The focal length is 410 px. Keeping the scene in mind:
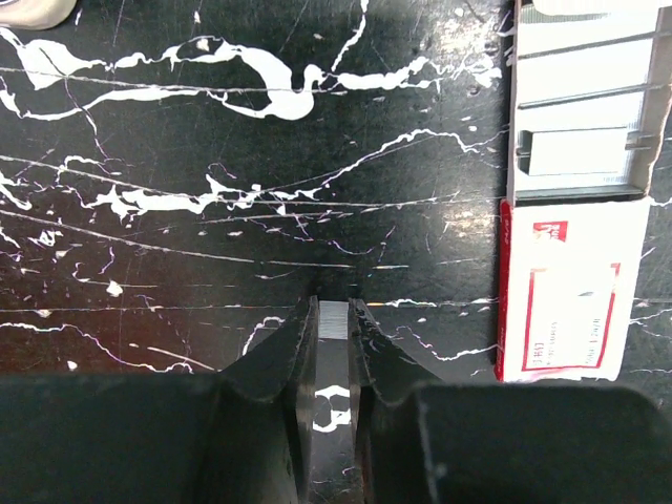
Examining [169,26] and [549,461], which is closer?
[549,461]

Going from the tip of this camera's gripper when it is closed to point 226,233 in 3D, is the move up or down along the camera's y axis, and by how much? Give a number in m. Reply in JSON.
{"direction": "up", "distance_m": 0.027}

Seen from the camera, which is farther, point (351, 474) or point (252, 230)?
point (351, 474)

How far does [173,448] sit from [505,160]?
4.84 inches

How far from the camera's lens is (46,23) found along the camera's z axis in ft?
0.393

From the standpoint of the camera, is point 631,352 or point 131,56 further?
point 631,352

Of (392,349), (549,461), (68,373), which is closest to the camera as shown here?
(549,461)

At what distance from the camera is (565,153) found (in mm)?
117

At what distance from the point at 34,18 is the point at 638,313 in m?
0.215

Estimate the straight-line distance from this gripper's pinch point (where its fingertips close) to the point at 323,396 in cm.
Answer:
4.5

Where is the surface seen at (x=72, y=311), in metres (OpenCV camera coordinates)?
(-0.108, 0.023, 0.165)

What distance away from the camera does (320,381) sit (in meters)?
0.168

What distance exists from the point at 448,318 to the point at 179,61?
0.124 meters

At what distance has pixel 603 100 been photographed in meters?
0.113

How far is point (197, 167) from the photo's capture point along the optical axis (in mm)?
136

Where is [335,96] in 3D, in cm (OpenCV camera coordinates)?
(-0.1, -4.8, 12.3)

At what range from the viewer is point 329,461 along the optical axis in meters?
0.186

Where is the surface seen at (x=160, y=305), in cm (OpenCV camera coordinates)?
(-7.0, 1.9, 16.0)

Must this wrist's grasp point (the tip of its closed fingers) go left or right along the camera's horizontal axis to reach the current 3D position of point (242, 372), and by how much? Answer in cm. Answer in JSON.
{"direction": "left", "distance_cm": 1.7}

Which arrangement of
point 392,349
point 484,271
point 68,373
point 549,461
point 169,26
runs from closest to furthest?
1. point 549,461
2. point 392,349
3. point 169,26
4. point 484,271
5. point 68,373

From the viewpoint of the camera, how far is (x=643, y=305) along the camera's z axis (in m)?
0.142

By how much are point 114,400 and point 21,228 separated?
0.517 feet

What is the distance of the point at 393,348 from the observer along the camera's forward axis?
98 mm

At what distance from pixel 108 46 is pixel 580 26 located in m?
0.136

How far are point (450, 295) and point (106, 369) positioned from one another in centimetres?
14.8

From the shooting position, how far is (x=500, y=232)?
13.5cm

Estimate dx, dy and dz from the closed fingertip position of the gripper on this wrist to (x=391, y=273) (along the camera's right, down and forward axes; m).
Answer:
(0.021, -0.013, -0.004)
